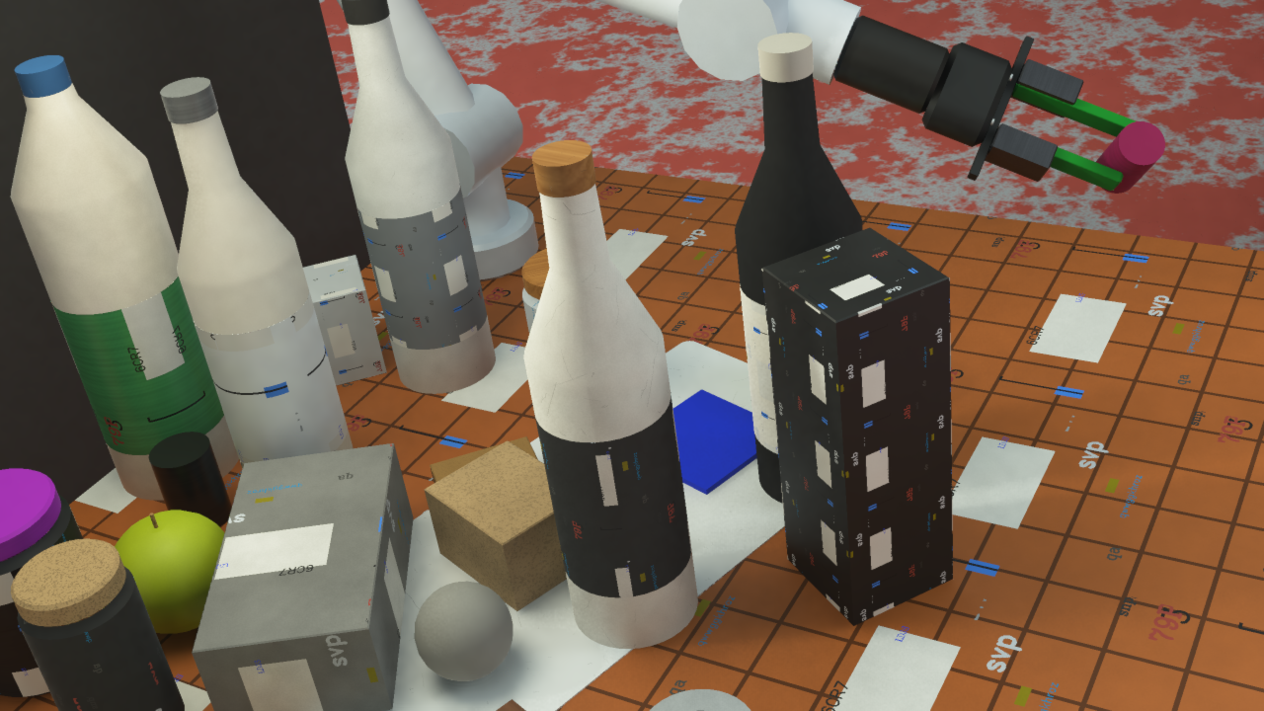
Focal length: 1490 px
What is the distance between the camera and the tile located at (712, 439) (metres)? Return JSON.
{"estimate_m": 1.027}

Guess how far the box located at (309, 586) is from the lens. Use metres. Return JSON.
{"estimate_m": 0.856}

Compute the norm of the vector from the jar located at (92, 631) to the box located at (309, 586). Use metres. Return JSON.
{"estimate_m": 0.122}

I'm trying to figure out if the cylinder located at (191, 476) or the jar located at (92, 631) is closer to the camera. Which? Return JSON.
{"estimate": "jar"}

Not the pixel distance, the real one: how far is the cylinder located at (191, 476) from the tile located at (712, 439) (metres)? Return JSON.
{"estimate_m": 0.352}

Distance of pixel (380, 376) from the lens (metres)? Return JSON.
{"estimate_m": 1.160}

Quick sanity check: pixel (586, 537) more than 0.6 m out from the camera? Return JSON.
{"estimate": true}

